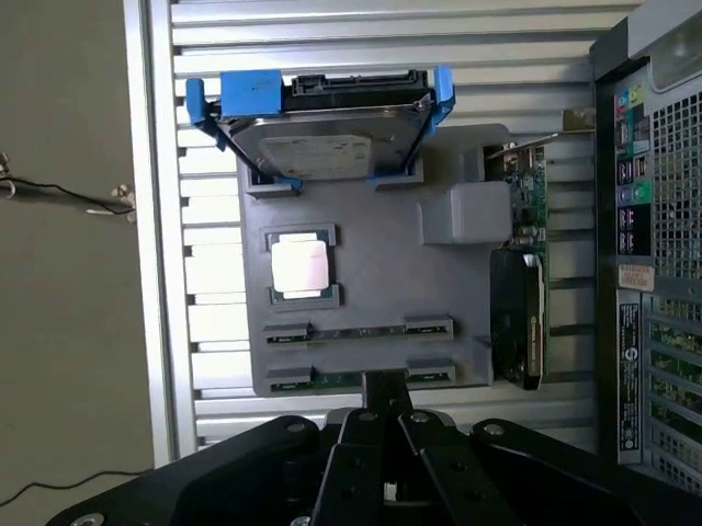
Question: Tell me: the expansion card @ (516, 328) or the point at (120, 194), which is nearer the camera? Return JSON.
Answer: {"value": "expansion card @ (516, 328)"}

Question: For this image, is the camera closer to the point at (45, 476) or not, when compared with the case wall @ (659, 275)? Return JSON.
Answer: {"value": false}

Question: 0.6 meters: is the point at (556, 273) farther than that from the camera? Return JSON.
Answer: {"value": false}

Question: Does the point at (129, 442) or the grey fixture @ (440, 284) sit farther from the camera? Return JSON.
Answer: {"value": "point at (129, 442)"}

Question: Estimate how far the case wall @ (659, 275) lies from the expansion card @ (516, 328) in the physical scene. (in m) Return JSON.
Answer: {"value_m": 0.108}

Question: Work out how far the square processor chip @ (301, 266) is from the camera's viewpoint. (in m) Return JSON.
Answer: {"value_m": 0.330}

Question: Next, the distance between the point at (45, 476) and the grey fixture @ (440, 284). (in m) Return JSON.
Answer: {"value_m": 1.493}

